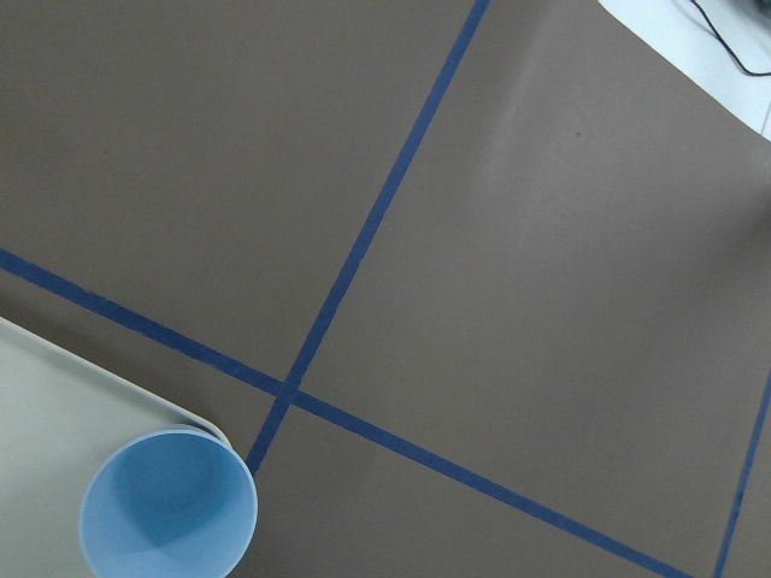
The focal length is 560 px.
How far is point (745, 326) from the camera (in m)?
0.502
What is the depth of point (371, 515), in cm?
37.2
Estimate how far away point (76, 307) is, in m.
0.321
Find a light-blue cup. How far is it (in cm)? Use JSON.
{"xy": [170, 506], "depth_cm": 32.2}
